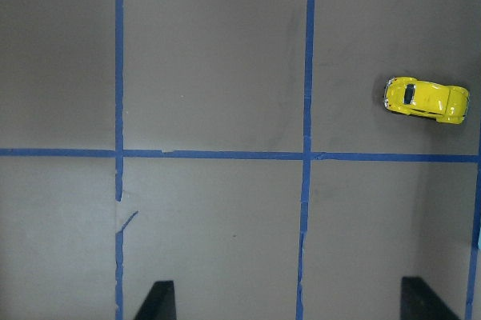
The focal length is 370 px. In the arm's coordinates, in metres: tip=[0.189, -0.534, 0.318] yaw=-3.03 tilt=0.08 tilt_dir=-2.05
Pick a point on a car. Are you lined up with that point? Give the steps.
Car: pixel (410, 96)
Where the gripper would land: (257, 184)
Offset right in the image: about 0.190 m
Offset up in the image: about 0.109 m
Image right, in the arm's axes = (cos(yaw), sin(yaw)) = (cos(-3.03), sin(-3.03)) = (-0.994, -0.111)
Image up, in the arm's axes = (-sin(yaw), cos(yaw)) = (0.111, -0.994)
Move = offset right * image right + offset up * image up = 0.190 * (-0.994, -0.111) + 0.109 * (0.111, -0.994) = (-0.177, -0.129) m
Goal = tip + move = (0.189, -0.534) + (-0.177, -0.129) = (0.012, -0.663) m
Distance to move = sqrt((-0.177)^2 + (-0.129)^2) = 0.219 m
Lined up (within 0.02 m)? 0.219 >= 0.02, so no
